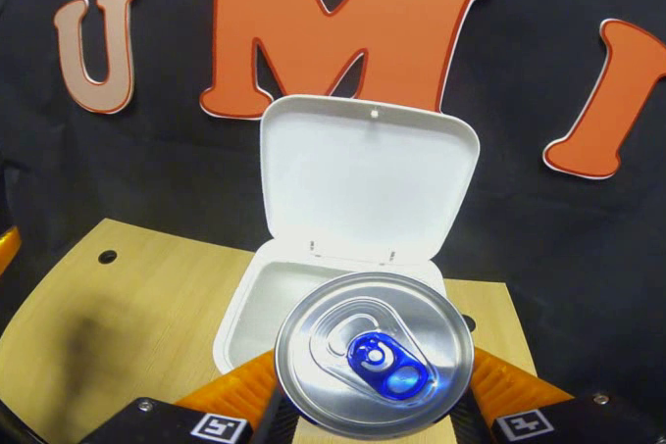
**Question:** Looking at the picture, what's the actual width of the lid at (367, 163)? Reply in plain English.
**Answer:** Close to 7.5 inches.

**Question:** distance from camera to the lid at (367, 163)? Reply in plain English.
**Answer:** It's about 10.8 inches away.

